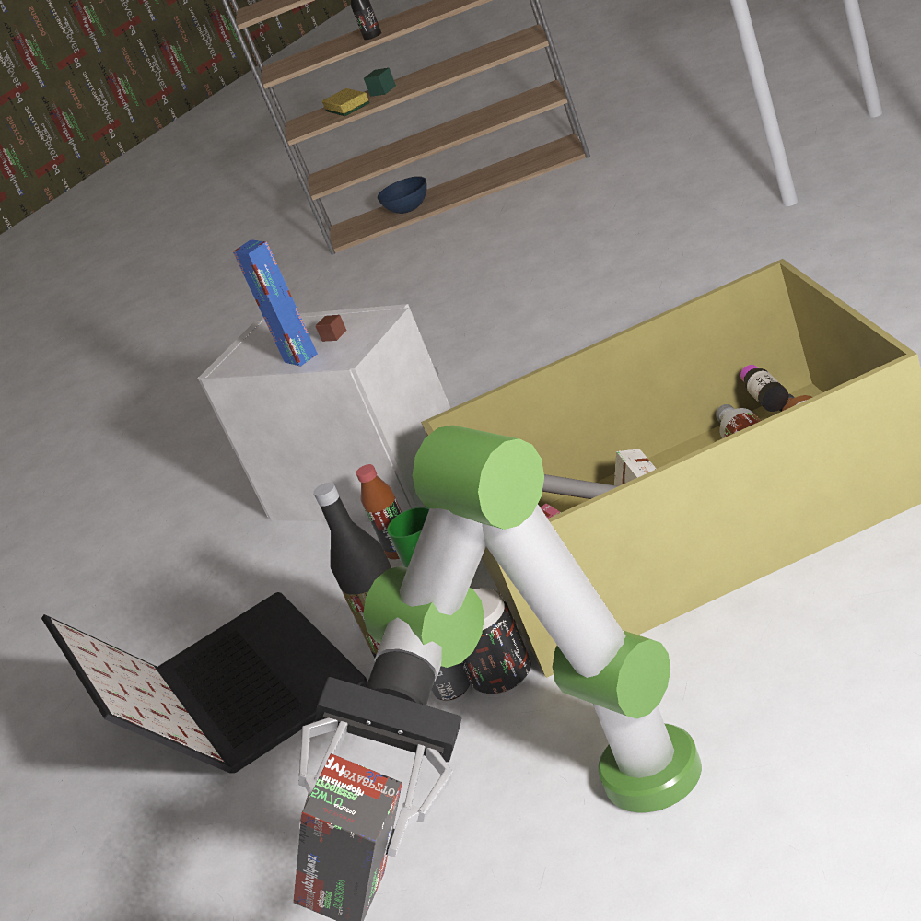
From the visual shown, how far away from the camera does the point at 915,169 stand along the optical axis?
2905 millimetres

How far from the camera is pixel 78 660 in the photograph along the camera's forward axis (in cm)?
211.5

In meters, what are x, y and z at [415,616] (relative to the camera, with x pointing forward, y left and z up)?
(1.603, 0.047, -0.164)

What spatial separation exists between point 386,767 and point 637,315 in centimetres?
113.7

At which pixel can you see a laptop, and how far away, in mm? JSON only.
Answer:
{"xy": [215, 683], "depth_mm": 2259}

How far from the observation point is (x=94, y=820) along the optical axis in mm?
2107

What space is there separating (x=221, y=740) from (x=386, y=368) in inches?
24.86

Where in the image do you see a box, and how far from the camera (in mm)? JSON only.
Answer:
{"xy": [275, 302], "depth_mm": 2347}

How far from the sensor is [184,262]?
392.6 cm

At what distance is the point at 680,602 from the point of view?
6.647ft

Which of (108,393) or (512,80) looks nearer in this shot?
(108,393)

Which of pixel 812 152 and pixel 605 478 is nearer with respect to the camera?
pixel 605 478

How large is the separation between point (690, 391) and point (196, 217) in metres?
2.223

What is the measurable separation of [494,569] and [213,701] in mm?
472

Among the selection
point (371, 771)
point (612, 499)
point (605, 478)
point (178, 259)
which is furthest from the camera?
point (178, 259)

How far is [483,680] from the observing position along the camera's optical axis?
2017 mm

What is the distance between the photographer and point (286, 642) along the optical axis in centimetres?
228.5

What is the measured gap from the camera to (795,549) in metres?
2.036

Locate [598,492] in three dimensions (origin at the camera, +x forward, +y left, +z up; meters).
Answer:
(2.170, -0.196, -0.045)
